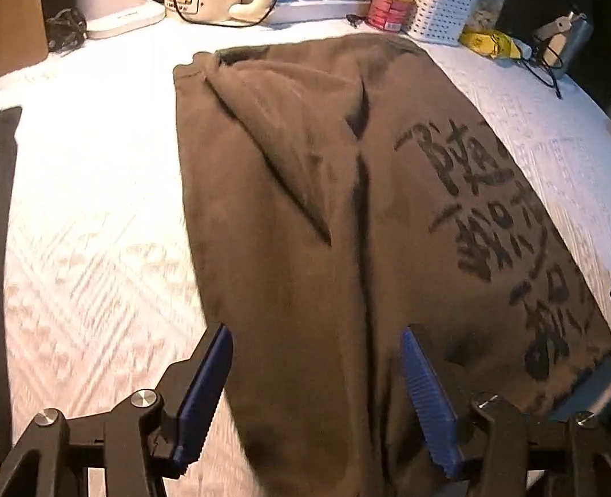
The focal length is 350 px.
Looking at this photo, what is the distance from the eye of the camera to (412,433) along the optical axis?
5.00 inches

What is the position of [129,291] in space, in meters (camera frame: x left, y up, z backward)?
(0.086, -0.021, -0.156)

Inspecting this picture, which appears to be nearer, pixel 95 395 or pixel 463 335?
pixel 95 395

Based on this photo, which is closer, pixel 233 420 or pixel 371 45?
pixel 233 420

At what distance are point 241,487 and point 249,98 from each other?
21.8cm

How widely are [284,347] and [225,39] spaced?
1.053 feet

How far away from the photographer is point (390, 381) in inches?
5.37

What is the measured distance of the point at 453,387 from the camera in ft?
0.260

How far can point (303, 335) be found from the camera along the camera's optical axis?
0.154 meters

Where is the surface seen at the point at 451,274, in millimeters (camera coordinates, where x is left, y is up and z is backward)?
(-78, -14, -177)

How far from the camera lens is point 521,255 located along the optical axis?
20.6cm

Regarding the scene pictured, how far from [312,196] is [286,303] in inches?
2.38

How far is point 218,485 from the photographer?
11.8 cm

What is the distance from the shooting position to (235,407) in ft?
0.444

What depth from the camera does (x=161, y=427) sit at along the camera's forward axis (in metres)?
0.069

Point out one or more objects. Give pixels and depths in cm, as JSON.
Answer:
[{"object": "red tin", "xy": [390, 6], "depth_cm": 38.2}, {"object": "white perforated basket", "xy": [440, 0], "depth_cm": 37.0}, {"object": "brown shirt", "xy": [319, 219], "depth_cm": 18.3}, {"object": "printed lettering", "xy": [502, 240], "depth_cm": 20.8}]

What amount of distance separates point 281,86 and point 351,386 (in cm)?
19.5

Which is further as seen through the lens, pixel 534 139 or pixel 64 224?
pixel 534 139
